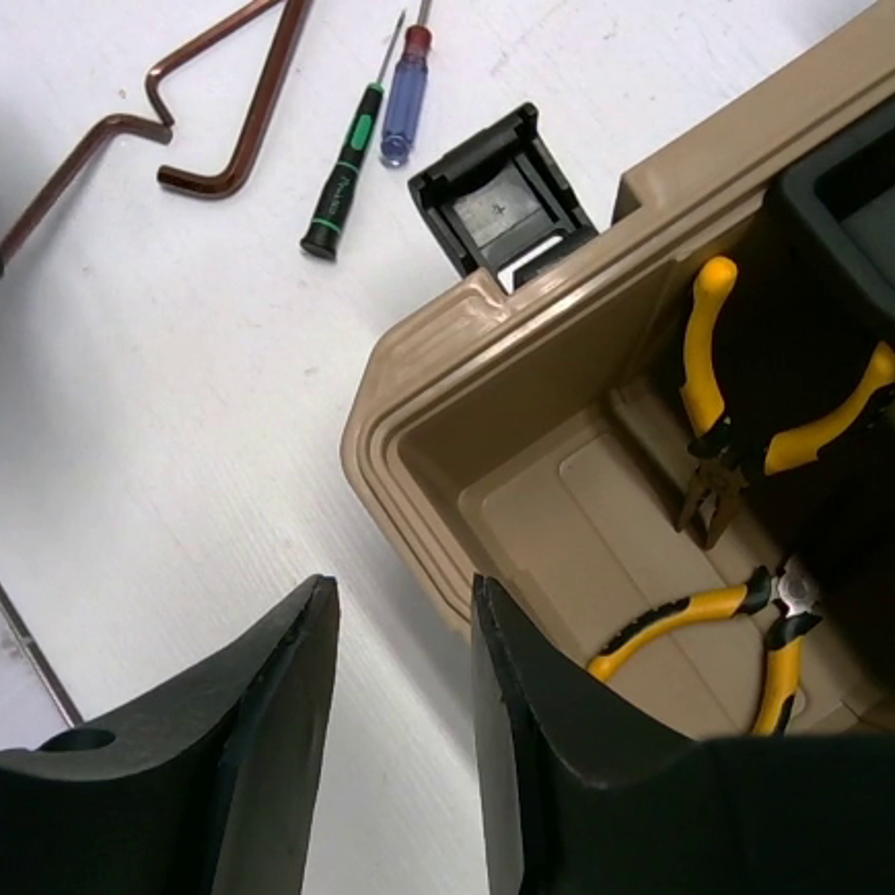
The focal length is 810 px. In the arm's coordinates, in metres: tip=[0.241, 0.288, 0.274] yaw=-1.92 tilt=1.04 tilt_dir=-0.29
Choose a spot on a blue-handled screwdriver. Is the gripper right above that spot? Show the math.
Blue-handled screwdriver: pixel (412, 87)
Where the gripper would land: (444, 606)
Error right in the picture: about -0.034 m
Error up in the picture: about 0.277 m
Picture right, in the arm's axes = (cos(yaw), sin(yaw)) = (cos(-1.92), sin(-1.92)) = (-0.342, -0.940)
Picture up, in the arm's axes = (-sin(yaw), cos(yaw)) = (0.940, -0.342)
Move = error right * picture right + error up * picture up = -0.034 * (-0.342, -0.940) + 0.277 * (0.940, -0.342) = (0.272, -0.063) m
Goal = tip + move = (0.241, 0.288) + (0.272, -0.063) = (0.513, 0.225) m
Distance to move = sqrt(0.272^2 + (-0.063)^2) = 0.279 m
Lined up (within 0.02 m)? 0.279 >= 0.02, so no
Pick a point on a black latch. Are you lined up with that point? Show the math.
Black latch: pixel (498, 200)
Where the gripper would land: (444, 606)
Error right in the picture: about 0.015 m
Error up in the picture: about 0.147 m
Picture right, in the arm's axes = (cos(yaw), sin(yaw)) = (cos(-1.92), sin(-1.92)) = (-0.342, -0.940)
Picture up, in the arm's axes = (-sin(yaw), cos(yaw)) = (0.940, -0.342)
Move = error right * picture right + error up * picture up = 0.015 * (-0.342, -0.940) + 0.147 * (0.940, -0.342) = (0.133, -0.064) m
Goal = tip + move = (0.241, 0.288) + (0.133, -0.064) = (0.374, 0.224) m
Distance to move = sqrt(0.133^2 + (-0.064)^2) = 0.148 m
Lined up (within 0.02 m)? 0.148 >= 0.02, so no
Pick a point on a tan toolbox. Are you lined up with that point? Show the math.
Tan toolbox: pixel (457, 394)
Where the gripper would land: (444, 606)
Error right in the picture: about 0.003 m
Error up in the picture: about 0.066 m
Picture right, in the arm's axes = (cos(yaw), sin(yaw)) = (cos(-1.92), sin(-1.92)) = (-0.342, -0.940)
Picture up, in the arm's axes = (-sin(yaw), cos(yaw)) = (0.940, -0.342)
Move = error right * picture right + error up * picture up = 0.003 * (-0.342, -0.940) + 0.066 * (0.940, -0.342) = (0.061, -0.025) m
Goal = tip + move = (0.241, 0.288) + (0.061, -0.025) = (0.302, 0.263) m
Distance to move = sqrt(0.061^2 + (-0.025)^2) = 0.066 m
Lined up (within 0.02 m)? 0.066 >= 0.02, so no
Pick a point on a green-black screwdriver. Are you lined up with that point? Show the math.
Green-black screwdriver: pixel (340, 182)
Where the gripper would land: (444, 606)
Error right in the picture: about -0.071 m
Error up in the picture: about 0.224 m
Picture right, in the arm's axes = (cos(yaw), sin(yaw)) = (cos(-1.92), sin(-1.92)) = (-0.342, -0.940)
Picture up, in the arm's axes = (-sin(yaw), cos(yaw)) = (0.940, -0.342)
Move = error right * picture right + error up * picture up = -0.071 * (-0.342, -0.940) + 0.224 * (0.940, -0.342) = (0.235, -0.010) m
Goal = tip + move = (0.241, 0.288) + (0.235, -0.010) = (0.476, 0.278) m
Distance to move = sqrt(0.235^2 + (-0.010)^2) = 0.235 m
Lined up (within 0.02 m)? 0.235 >= 0.02, so no
